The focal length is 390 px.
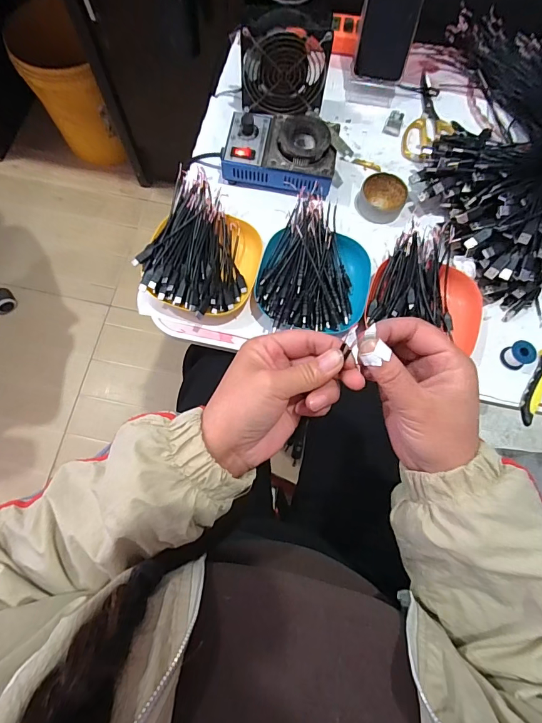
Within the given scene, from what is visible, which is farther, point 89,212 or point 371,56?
point 89,212

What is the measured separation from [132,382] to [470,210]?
0.836 meters

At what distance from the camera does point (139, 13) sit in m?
0.684

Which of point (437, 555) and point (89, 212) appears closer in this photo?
point (437, 555)

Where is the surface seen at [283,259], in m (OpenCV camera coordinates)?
(0.015, -0.127, 0.480)

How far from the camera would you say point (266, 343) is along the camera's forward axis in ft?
0.956

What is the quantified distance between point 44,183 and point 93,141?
8.01 inches

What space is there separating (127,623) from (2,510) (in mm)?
173

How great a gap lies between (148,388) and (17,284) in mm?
459

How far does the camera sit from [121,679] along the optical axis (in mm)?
191

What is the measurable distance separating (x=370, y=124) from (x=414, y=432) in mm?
532

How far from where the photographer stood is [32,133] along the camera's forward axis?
119.5 cm

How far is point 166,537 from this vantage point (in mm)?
262

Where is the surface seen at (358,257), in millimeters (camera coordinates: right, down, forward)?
(113, -134, 495)

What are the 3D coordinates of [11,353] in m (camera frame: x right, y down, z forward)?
(-0.672, -0.020, 1.001)

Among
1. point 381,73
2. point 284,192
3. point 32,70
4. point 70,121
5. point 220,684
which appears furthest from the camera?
point 70,121

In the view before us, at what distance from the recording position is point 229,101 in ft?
1.947

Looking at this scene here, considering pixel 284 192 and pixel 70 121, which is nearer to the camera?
pixel 284 192

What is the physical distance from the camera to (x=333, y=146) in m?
0.524

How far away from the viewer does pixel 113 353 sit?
102.0 centimetres

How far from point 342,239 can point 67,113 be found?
980 mm

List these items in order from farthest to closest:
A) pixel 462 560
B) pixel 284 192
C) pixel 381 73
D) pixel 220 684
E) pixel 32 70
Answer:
pixel 32 70
pixel 381 73
pixel 284 192
pixel 462 560
pixel 220 684

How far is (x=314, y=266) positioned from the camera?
1.556ft
